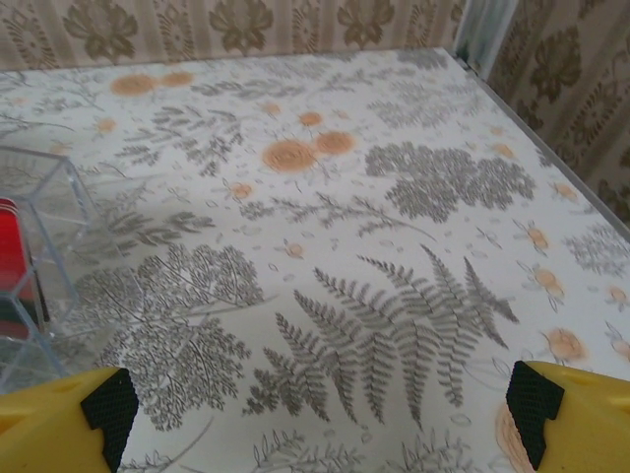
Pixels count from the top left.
So how far away from us is the spot at (254, 396) in this picture (cm)? A rough figure will do. Don't use digits. eighteen centimetres
How far off is the spot at (370, 247) from whoever took this picture (cm)? A rough figure will do. Don't use digits. twenty-five centimetres
Which is the more faraway one, the spot at (281, 444) or the spot at (467, 287)? the spot at (467, 287)
Work out whether the spot at (328, 172) or the spot at (226, 312) is the more distant one. the spot at (328, 172)
Estimate depth: the spot at (115, 188). Use cm. A rough figure will do. Don't use digits. twenty-seven centimetres
how far the spot at (370, 247) from the spot at (226, 312)
Use cm. A rough figure will do. Don't use digits. ten centimetres
